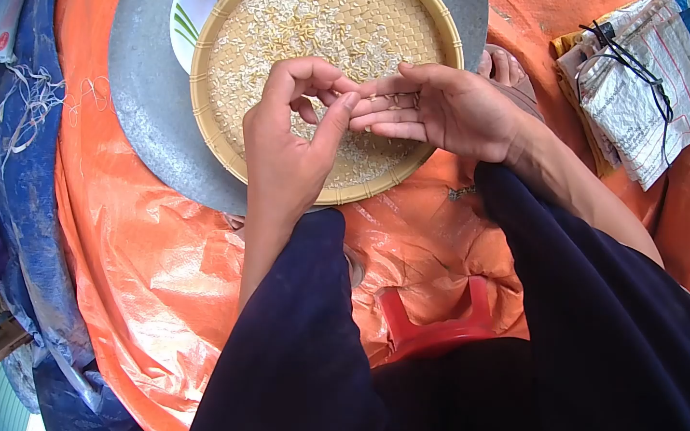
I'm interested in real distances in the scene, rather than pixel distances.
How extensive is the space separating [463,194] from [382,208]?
12.6 cm

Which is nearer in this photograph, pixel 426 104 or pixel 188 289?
pixel 426 104

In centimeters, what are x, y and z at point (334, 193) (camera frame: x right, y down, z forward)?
(-1.3, -2.6, 34.6)

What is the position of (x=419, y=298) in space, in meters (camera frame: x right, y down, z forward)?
(0.134, 0.153, 0.517)

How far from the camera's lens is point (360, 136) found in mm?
312

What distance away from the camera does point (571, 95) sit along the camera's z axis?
0.32m

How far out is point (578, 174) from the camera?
199 mm

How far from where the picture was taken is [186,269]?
463 millimetres

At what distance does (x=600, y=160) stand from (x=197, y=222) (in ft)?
2.22

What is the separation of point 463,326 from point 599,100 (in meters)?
0.40

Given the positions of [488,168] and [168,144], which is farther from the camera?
[168,144]

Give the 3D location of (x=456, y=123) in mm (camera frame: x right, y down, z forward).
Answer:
(101, -87, 253)

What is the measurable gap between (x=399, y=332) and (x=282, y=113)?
39.8 cm

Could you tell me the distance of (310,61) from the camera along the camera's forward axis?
17.9 centimetres

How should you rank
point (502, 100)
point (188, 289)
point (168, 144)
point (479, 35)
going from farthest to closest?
point (188, 289) > point (168, 144) > point (479, 35) > point (502, 100)

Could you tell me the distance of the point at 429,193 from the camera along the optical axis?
16.35 inches

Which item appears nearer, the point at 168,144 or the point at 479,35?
the point at 479,35

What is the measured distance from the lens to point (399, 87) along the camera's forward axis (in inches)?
9.93

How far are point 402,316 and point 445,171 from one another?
9.68 inches

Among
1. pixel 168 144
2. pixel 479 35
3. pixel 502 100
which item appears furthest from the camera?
pixel 168 144

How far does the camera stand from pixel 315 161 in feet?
0.69

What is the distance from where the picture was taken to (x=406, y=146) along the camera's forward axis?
1.052 ft

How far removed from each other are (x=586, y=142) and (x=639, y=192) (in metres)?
0.17
